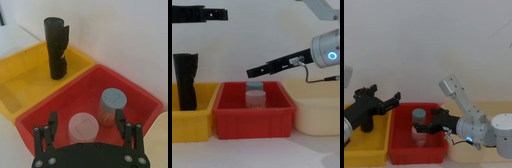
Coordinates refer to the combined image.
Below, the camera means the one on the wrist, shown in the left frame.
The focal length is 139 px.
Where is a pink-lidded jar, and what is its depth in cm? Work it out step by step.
Position in the image: (83, 130)
Edges: (68, 129), (98, 125)
Span in pixels = sqrt((98 - 68)^2 + (129 - 125)^2) = 30 px
Actual span ≈ 4.9 cm
Distance from the camera = focal length * actual span / span in pixels = 139 * 4.9 / 30 = 22.7 cm
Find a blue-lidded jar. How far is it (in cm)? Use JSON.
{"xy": [112, 106], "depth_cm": 25.5}
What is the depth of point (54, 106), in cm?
29.4
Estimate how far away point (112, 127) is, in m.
0.314
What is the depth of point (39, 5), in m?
0.438
